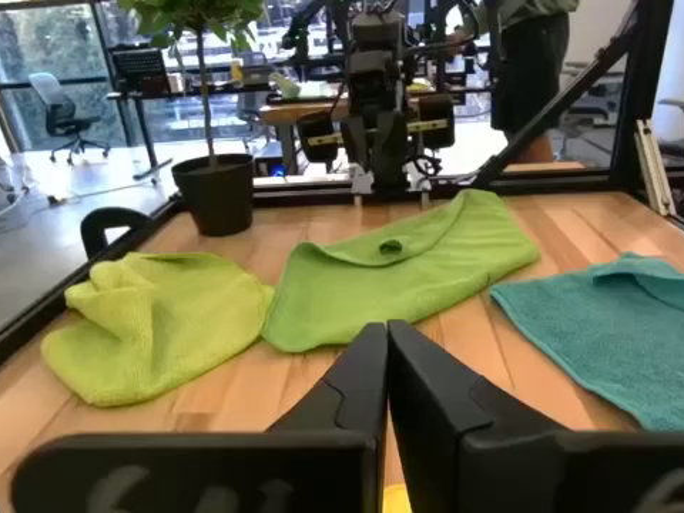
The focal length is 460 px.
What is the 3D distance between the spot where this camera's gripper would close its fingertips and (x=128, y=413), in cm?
30.8

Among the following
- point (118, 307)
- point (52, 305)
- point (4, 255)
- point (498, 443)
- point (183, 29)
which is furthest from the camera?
point (4, 255)

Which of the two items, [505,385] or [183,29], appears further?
[183,29]

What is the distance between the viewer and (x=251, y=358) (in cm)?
39.9

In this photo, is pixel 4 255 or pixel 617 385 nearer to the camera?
pixel 617 385

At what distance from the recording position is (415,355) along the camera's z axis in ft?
0.277

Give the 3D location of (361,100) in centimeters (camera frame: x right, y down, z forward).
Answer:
(2.3, -18.8, 55.9)

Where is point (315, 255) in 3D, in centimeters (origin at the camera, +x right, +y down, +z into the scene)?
(-3.3, -0.1, 57.1)

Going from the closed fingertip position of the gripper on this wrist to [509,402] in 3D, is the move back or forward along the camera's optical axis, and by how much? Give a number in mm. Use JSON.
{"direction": "back", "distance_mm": 44}

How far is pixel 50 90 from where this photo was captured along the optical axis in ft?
14.892

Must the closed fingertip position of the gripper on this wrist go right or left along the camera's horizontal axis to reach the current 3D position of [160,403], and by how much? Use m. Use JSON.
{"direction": "left", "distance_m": 0.150}

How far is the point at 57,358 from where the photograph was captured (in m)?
0.397

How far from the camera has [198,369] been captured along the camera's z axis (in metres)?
0.385

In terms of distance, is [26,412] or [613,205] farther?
[613,205]

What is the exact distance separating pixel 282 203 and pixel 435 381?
2.353ft

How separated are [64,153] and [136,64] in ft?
4.591

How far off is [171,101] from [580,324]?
191.37 inches

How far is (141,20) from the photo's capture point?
1.903 ft

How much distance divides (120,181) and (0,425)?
440.6cm

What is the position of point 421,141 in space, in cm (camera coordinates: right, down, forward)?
(9.7, -14.0, 56.7)

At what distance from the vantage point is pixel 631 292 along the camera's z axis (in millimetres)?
441

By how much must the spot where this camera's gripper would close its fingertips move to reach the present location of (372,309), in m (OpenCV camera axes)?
(0.020, 0.032, 0.346)

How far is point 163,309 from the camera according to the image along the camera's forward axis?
0.481 metres

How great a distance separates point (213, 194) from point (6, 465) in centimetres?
40.5

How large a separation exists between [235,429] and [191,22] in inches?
20.57

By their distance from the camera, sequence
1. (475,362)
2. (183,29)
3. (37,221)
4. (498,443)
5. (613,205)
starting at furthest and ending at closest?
(37,221), (613,205), (183,29), (475,362), (498,443)

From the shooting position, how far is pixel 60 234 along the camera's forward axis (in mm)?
3315
